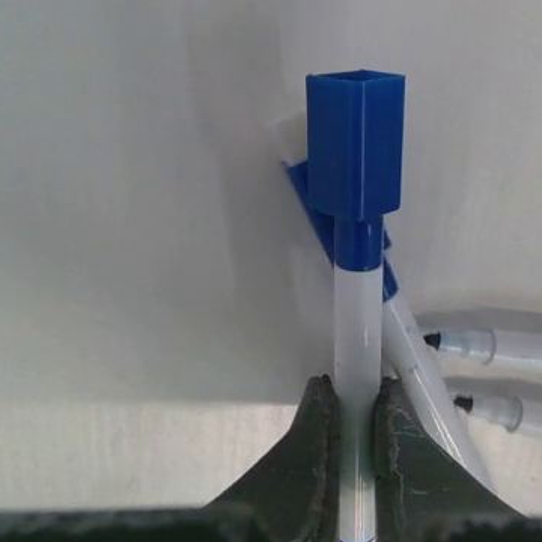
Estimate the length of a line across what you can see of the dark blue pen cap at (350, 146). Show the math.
Physical span ~ 1.6 cm
Edges: (309, 146), (401, 146)
Span in the image = 401 - 309 = 92 px
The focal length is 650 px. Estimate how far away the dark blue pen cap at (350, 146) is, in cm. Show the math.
Depth = focal length * physical span / span in the image = 650 * 1.6 / 92 = 11.3 cm
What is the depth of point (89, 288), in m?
0.14
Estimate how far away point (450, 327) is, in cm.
15.4
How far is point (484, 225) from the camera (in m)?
0.15
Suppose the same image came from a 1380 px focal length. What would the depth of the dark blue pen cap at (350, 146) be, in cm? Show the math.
Depth = focal length * physical span / span in the image = 1380 * 1.6 / 92 = 24.0 cm
